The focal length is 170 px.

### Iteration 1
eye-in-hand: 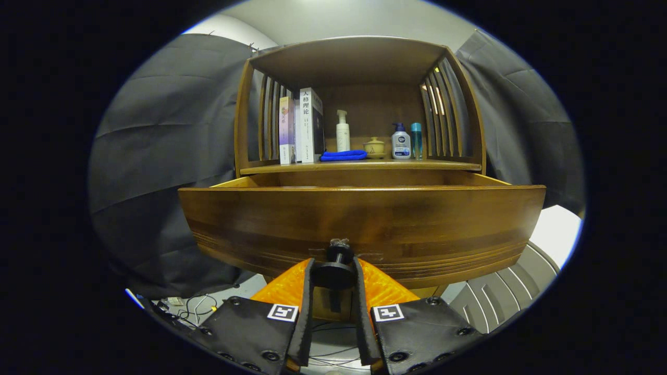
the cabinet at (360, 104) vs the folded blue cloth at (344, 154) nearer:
the folded blue cloth

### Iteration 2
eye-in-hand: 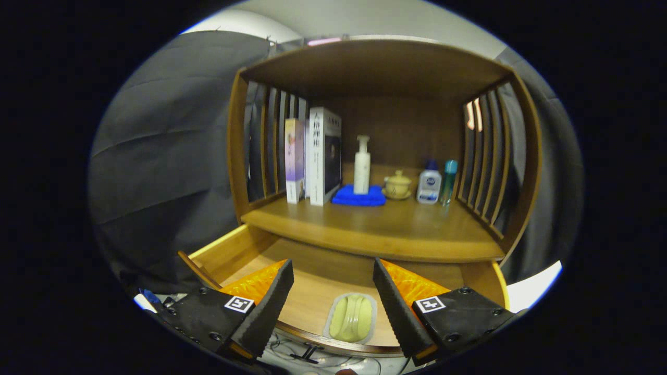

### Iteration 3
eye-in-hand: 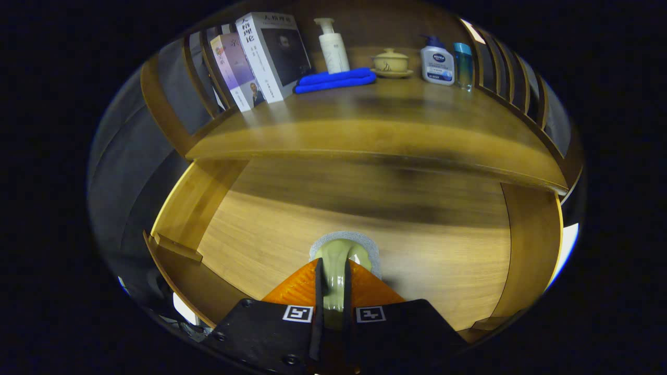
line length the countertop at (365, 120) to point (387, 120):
21 mm
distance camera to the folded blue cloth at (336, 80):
214 mm

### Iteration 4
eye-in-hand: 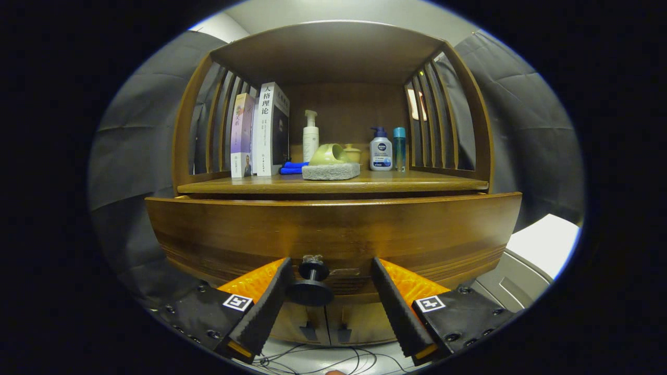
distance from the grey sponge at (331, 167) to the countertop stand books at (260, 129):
233 mm

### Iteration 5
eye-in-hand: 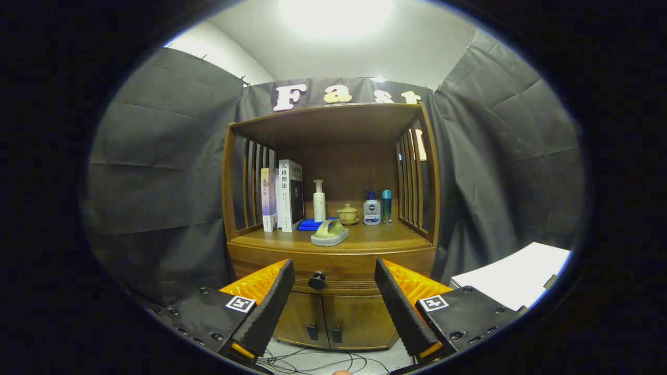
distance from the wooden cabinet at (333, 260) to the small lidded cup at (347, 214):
276 mm
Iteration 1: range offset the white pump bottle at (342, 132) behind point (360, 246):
366 mm
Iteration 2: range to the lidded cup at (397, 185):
440 mm
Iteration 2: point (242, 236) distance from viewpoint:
308 mm
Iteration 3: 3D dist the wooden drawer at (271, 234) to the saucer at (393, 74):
362 mm
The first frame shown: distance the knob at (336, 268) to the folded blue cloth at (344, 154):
418 mm
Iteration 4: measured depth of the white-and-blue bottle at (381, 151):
434 mm
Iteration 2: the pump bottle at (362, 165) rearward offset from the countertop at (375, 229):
154 mm
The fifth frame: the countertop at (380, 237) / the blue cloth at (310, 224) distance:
240 mm
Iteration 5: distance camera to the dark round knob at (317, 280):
324 mm
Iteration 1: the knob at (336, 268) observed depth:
117 mm
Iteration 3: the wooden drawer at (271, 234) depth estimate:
205 mm
